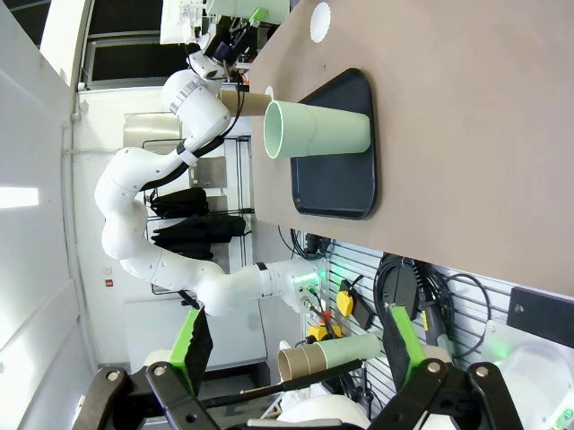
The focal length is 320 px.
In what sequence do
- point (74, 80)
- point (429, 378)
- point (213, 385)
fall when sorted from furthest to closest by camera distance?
point (213, 385)
point (74, 80)
point (429, 378)

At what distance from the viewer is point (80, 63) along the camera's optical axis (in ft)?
11.10

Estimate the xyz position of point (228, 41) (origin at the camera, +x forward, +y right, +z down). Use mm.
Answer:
(611, -130, -390)

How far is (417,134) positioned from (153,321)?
4331mm

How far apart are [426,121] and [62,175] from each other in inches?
160.77

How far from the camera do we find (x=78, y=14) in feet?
10.02

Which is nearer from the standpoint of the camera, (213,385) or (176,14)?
(176,14)

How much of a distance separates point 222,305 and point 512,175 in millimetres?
815

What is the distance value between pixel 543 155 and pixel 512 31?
134 millimetres

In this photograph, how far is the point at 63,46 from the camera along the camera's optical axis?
3048mm

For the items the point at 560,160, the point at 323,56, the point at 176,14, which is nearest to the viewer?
the point at 560,160

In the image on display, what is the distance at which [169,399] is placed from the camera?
9.0 cm

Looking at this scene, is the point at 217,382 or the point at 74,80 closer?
the point at 74,80

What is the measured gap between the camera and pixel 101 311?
3721mm

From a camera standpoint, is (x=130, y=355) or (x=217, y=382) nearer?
(x=130, y=355)

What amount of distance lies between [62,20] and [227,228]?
149.95 inches

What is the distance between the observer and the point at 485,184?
1.016 feet

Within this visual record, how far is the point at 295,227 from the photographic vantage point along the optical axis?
0.83 m

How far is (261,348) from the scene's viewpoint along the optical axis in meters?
4.69

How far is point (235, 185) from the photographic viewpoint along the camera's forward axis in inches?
170.35

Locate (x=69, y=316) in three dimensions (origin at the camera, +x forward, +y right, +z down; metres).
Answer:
(3.056, -2.553, 1.080)

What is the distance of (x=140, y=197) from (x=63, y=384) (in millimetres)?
2416

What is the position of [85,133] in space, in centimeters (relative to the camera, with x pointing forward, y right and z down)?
(348.5, -261.3, -115.7)
